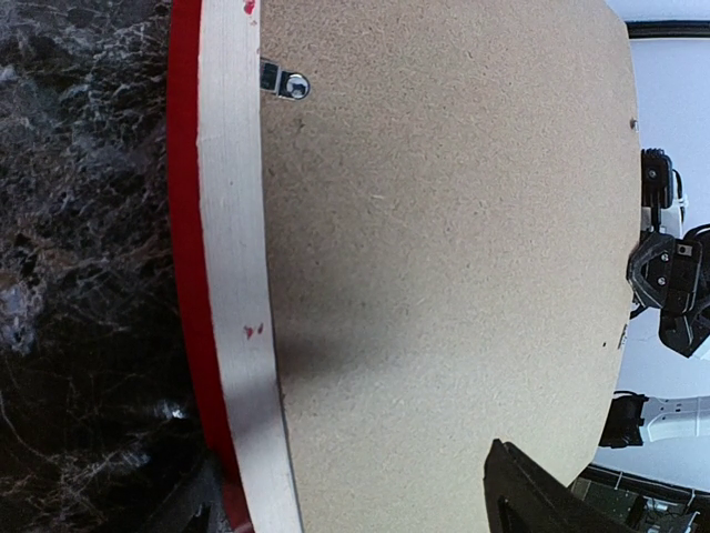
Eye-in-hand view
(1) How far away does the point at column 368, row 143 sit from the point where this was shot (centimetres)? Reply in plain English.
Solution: Along the camera's viewing axis, the point at column 368, row 143 is 10.6 centimetres out.
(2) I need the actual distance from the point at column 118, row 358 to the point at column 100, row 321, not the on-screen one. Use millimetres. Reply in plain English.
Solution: The real-world distance between the point at column 118, row 358 and the point at column 100, row 321 is approximately 10 millimetres.
